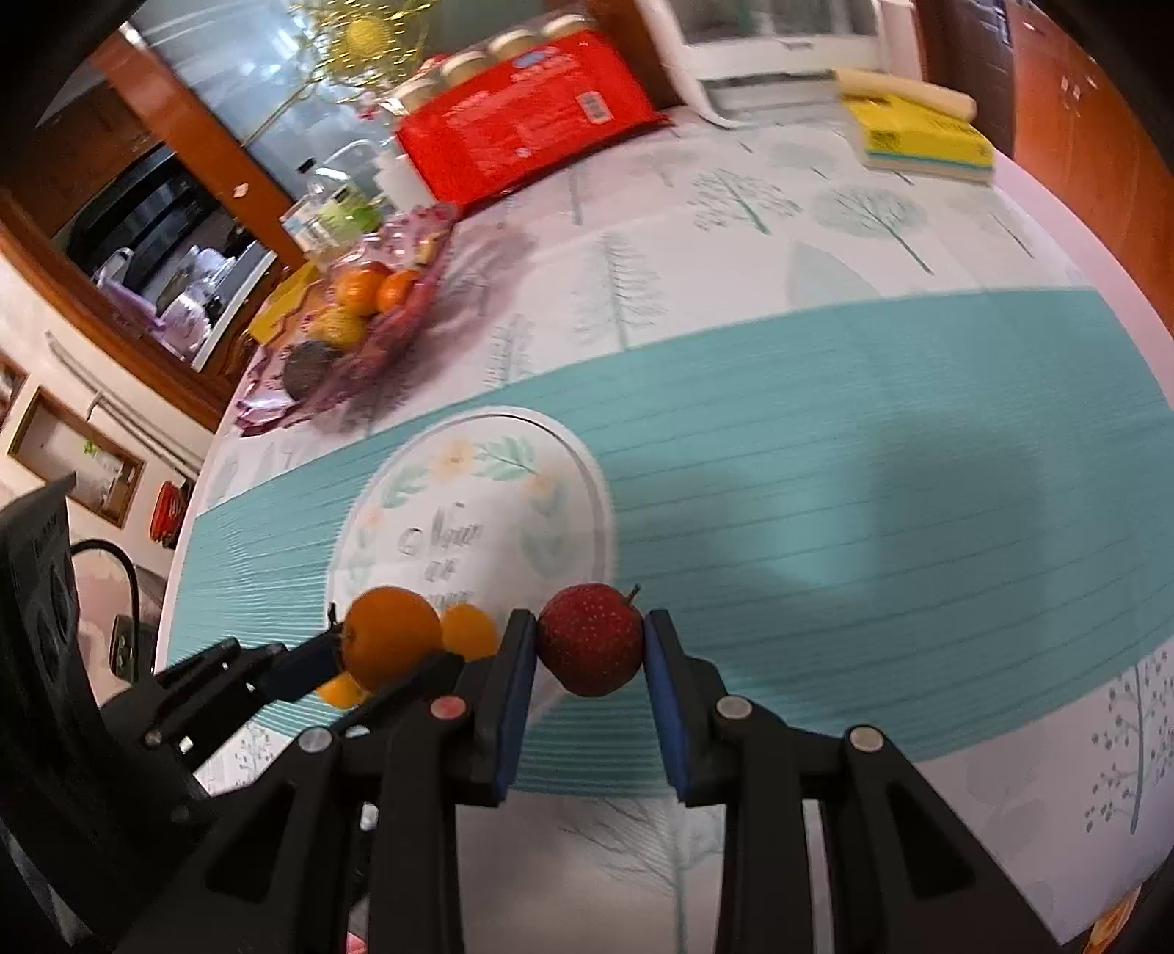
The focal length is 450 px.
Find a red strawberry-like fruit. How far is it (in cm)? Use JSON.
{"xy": [588, 627], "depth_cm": 11.2}
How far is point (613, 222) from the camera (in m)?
0.324
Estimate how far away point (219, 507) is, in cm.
41.6
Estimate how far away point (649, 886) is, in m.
0.130
